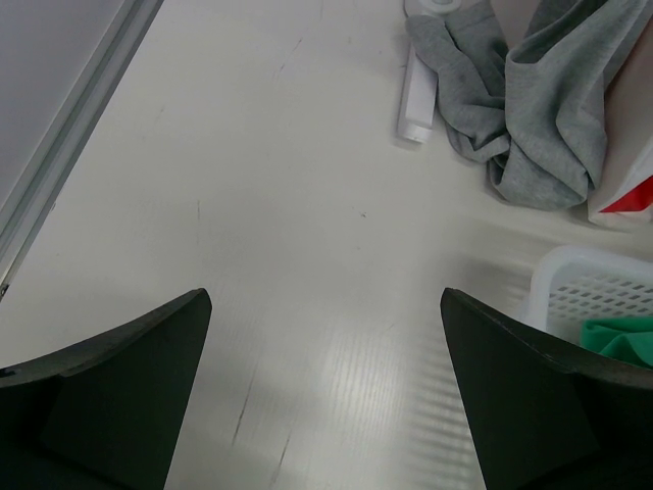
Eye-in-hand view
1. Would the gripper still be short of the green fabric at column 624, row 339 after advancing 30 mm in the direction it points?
Yes
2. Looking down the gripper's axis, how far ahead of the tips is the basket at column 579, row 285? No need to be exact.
About 95 mm, forward only.
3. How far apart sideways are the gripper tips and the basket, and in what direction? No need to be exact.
Maybe 197 mm right.
